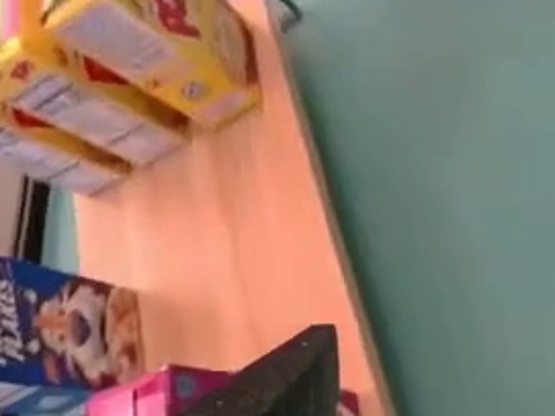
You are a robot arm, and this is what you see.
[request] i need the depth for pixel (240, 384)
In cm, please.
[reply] Looks like 8 centimetres.
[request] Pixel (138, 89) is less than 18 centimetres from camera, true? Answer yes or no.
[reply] no
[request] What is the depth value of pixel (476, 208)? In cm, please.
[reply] Maybe 36 centimetres.
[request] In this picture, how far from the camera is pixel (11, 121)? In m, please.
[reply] I'd say 0.44 metres.
